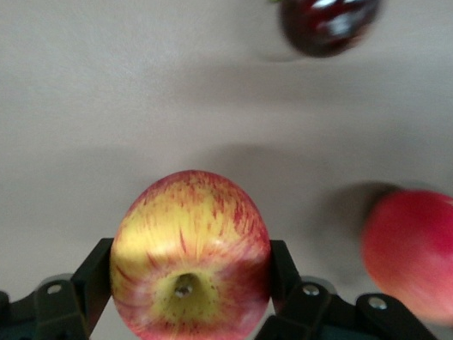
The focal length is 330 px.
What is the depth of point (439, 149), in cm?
24.5
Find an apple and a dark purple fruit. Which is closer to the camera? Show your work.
Apple: at (190, 260), depth ≈ 12.8 cm
Dark purple fruit: at (331, 0), depth ≈ 18.1 cm
Depths: 12.8 < 18.1
Answer: apple
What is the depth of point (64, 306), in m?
0.099
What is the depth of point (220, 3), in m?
0.231
